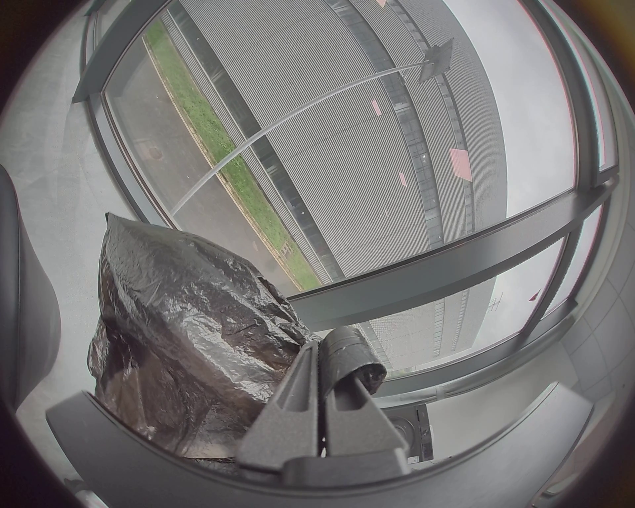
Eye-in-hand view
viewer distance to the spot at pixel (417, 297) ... 50.1 centimeters
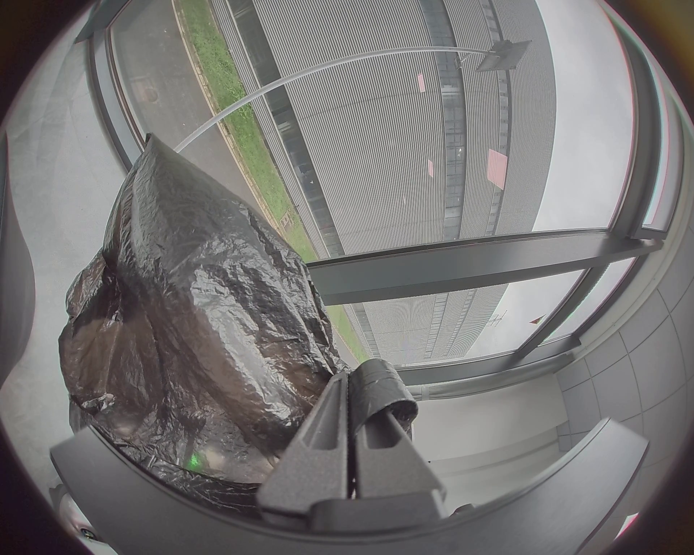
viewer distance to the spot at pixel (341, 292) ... 62.3 centimeters
